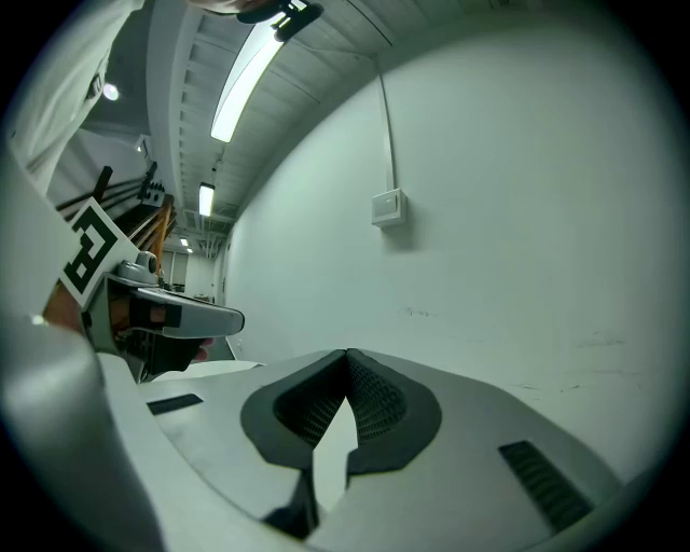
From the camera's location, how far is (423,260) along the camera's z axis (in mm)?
375

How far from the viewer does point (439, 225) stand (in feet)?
1.160

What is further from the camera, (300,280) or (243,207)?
(243,207)

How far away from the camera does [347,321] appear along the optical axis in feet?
1.717

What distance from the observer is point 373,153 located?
52.5 centimetres

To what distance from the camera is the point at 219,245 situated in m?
4.325

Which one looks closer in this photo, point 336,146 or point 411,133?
point 411,133

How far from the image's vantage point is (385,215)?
0.414 meters

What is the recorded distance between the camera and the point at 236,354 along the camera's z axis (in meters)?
1.895

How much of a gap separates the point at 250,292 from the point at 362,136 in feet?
4.963

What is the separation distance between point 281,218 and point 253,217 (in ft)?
3.209

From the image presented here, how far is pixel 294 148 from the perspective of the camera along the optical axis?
1136 millimetres

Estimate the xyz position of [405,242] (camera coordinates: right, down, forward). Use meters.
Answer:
(0.158, -0.080, 0.413)

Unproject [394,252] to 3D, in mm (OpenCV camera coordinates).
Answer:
(131, -53, 434)

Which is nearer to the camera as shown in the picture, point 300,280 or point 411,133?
point 411,133

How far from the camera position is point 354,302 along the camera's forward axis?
20.25 inches

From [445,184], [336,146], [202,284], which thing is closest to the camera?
[445,184]

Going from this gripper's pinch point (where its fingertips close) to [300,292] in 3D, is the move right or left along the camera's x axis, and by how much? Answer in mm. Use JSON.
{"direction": "left", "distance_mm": 211}

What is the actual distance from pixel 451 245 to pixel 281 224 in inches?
39.45

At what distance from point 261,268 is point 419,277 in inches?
48.17

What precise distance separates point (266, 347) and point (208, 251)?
17.119 ft

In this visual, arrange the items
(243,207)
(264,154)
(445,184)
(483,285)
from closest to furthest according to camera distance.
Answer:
(483,285), (445,184), (264,154), (243,207)

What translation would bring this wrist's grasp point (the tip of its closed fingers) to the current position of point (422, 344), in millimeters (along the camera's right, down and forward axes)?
(188, 119, 243)

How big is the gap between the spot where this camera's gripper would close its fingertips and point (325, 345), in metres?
0.542

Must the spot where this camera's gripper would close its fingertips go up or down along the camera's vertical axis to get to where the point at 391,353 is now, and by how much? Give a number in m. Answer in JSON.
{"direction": "down", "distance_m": 0.162}

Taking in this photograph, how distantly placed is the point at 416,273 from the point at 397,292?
0.236 feet

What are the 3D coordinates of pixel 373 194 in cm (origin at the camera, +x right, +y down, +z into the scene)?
(9.1, -25.7, 50.6)
